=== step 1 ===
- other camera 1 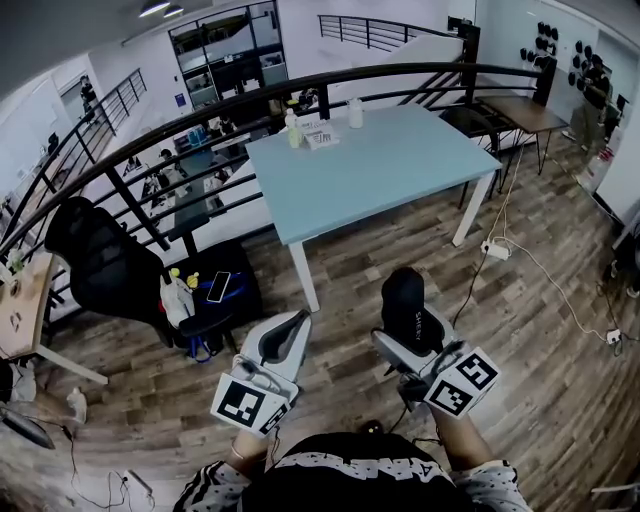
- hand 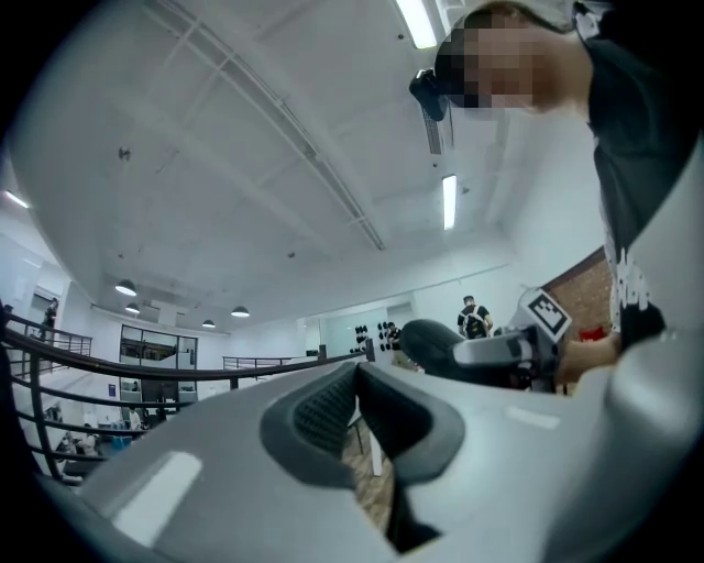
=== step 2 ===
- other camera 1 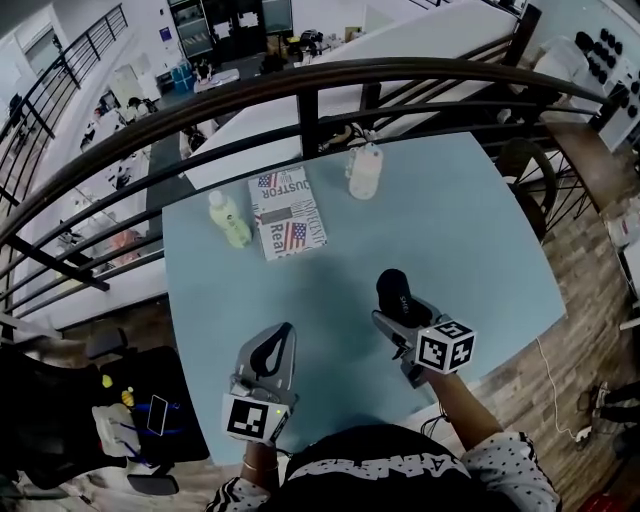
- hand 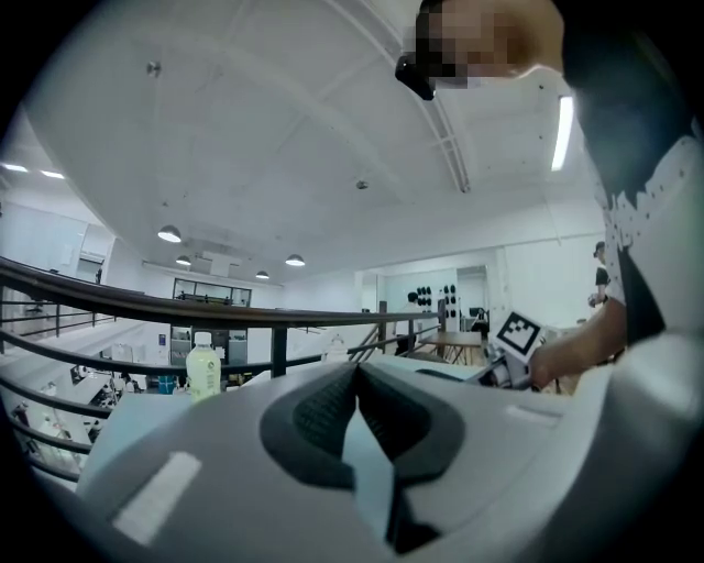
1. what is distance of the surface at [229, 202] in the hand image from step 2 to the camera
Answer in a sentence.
The camera is 3.47 meters from the surface at [229, 202] in the hand image from step 2.
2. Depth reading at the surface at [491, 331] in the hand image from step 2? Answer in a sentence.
It's roughly 3.45 meters from the lens.
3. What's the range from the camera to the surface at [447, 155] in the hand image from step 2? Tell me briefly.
Maybe 2.08 meters.
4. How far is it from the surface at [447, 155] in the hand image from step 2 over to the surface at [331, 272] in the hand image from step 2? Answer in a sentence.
It's about 4.02 meters.
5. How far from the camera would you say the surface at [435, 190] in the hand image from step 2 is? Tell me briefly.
About 3.26 meters.
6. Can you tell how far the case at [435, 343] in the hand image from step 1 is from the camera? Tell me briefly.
Estimated at 0.18 meters.
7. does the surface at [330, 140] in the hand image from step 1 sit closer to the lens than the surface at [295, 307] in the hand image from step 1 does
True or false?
True
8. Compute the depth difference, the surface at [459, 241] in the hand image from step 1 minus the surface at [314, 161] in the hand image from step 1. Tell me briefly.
1.54 meters more distance.
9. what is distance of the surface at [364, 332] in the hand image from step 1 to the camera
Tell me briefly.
Roughly 5.82 meters.
